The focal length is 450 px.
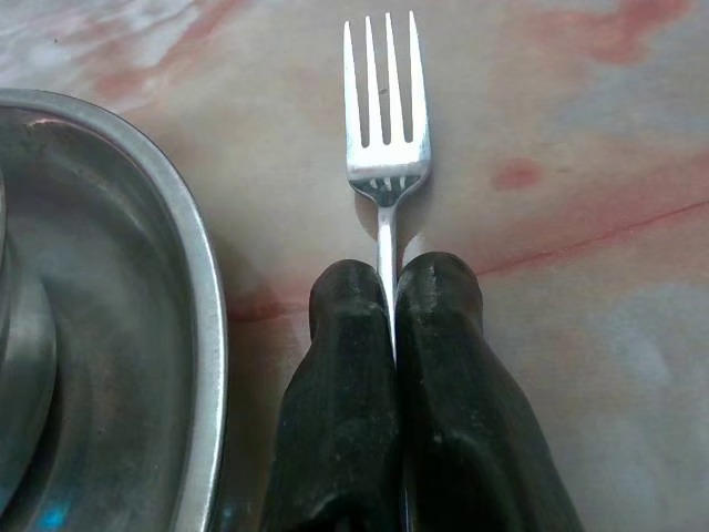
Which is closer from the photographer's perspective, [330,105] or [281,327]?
[281,327]

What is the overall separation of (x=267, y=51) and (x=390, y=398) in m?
0.148

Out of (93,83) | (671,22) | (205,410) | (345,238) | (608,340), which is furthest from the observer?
(93,83)

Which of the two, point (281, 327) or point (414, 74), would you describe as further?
point (414, 74)

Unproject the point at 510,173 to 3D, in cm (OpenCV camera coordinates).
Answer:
(4.2, -2.5, 12.3)

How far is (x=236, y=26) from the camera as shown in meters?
0.177

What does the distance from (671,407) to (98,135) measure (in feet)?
0.467

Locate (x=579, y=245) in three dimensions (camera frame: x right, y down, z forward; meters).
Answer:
(0.055, -0.005, 0.110)

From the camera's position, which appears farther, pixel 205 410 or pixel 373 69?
pixel 373 69

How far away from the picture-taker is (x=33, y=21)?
20.4 cm

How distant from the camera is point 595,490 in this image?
3.40 inches

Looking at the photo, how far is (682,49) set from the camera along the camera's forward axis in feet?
0.443

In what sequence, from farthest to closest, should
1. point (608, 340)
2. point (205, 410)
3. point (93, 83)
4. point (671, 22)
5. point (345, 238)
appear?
1. point (93, 83)
2. point (671, 22)
3. point (345, 238)
4. point (608, 340)
5. point (205, 410)

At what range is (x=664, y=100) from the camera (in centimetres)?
12.7

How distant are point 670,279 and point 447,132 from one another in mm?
70

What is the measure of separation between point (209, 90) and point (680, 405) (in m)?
0.166

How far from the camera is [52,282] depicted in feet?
0.404

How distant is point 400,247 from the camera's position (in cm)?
11.7

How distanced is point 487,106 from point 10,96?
0.131 m

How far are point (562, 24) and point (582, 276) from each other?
94mm

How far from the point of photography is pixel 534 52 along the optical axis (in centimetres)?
14.4

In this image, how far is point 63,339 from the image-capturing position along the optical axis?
115 millimetres

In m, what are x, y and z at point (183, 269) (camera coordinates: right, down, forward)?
(-0.034, 0.001, 0.087)
